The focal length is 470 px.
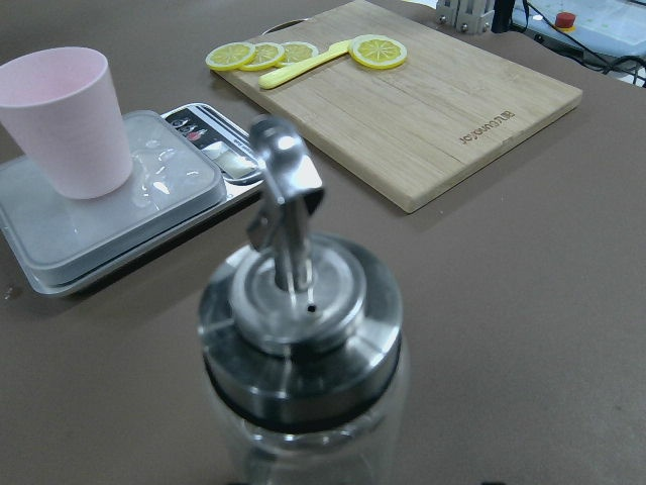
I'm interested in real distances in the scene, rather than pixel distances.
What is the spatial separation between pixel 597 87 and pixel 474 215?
249 millimetres

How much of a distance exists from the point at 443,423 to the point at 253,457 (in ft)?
0.534

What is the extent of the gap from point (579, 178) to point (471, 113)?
11.0 centimetres

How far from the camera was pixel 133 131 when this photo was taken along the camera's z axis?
0.399m

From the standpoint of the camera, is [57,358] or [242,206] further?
[242,206]

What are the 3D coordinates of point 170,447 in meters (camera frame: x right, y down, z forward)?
(-0.084, 0.112, 0.254)

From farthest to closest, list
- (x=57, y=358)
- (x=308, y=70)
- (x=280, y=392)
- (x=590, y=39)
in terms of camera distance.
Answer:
(x=590, y=39)
(x=308, y=70)
(x=57, y=358)
(x=280, y=392)

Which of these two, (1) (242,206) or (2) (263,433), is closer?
(2) (263,433)

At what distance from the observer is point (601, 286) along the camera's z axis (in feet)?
1.035

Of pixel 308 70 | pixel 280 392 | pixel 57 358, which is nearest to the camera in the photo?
pixel 280 392

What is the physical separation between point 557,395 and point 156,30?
2.071 ft

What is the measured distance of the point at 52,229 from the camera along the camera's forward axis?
1.052 feet

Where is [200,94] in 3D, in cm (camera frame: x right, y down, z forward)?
(-13.5, -16.0, 51.0)

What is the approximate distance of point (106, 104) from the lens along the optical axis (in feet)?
0.985

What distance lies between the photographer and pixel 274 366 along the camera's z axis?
0.104 metres

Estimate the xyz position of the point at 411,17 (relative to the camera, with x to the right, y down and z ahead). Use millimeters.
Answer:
(113, -288, 603)

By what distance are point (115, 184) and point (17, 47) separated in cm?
42.6

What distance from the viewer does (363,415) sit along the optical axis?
0.115 metres

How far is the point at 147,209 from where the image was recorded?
331mm

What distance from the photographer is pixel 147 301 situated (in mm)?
322

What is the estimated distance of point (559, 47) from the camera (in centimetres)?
72.5

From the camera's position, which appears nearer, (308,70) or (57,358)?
(57,358)

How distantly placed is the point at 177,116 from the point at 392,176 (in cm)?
21.5
